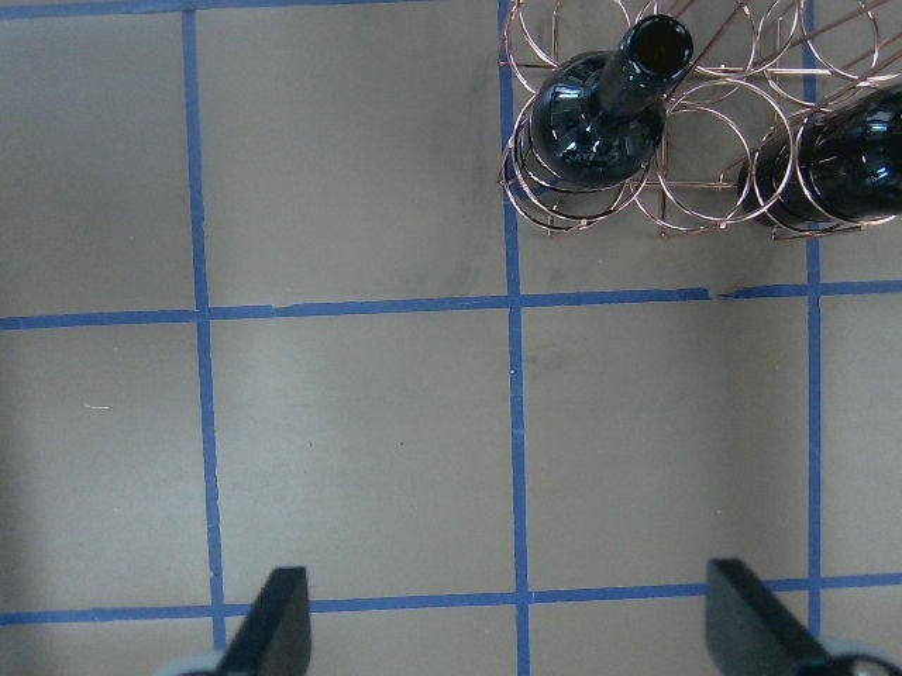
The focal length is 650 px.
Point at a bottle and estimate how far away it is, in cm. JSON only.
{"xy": [596, 119], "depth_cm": 32.0}
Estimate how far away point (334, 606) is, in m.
0.524
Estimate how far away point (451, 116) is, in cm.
50.3
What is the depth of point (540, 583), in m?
0.525
